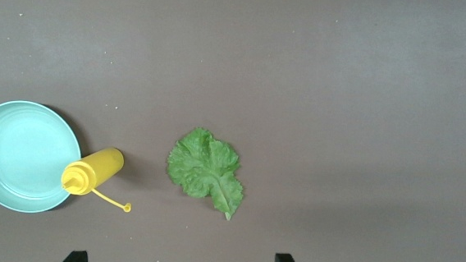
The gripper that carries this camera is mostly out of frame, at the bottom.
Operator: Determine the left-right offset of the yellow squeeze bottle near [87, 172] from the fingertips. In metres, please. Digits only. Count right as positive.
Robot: -0.143
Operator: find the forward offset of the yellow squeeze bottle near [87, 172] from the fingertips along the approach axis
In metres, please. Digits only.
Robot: 0.258
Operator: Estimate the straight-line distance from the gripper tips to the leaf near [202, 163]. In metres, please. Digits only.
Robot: 0.390
